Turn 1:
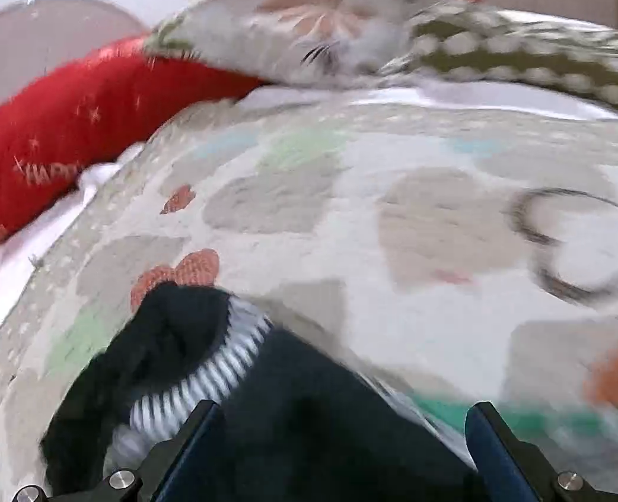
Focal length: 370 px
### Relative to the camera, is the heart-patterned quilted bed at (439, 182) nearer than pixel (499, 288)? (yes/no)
no

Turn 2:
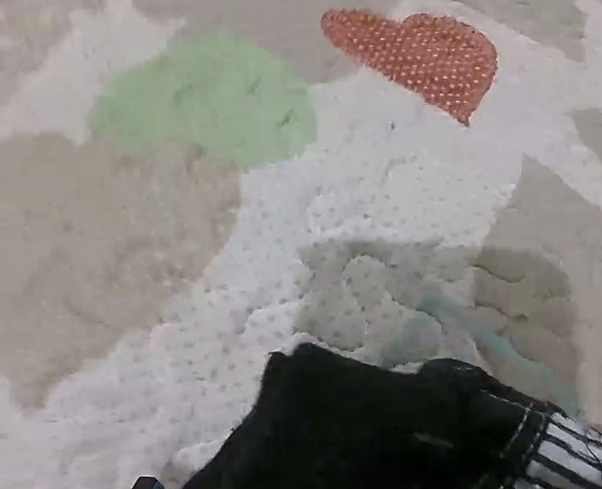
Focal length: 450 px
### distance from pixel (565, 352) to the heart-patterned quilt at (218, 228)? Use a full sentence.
The segment joining pixel (565, 352) and the heart-patterned quilt at (218, 228) has a length of 12.6 centimetres.

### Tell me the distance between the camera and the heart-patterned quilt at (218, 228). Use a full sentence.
From the viewpoint of this photo, the heart-patterned quilt at (218, 228) is 14.9 centimetres away.

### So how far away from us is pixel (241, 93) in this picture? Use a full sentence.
The camera's distance to pixel (241, 93) comes out to 18.3 centimetres.

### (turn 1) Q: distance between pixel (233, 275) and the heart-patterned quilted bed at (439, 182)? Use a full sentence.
Pixel (233, 275) and the heart-patterned quilted bed at (439, 182) are 17.3 centimetres apart.

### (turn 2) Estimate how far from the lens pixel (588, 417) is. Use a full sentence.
The z-distance from the camera to pixel (588, 417) is 12.4 centimetres.

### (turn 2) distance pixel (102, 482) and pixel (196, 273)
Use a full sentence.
Measured in 3D, the distance from pixel (102, 482) to pixel (196, 273) is 7.0 centimetres.

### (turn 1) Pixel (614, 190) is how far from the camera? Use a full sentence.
Pixel (614, 190) has a depth from the camera of 21.5 centimetres.

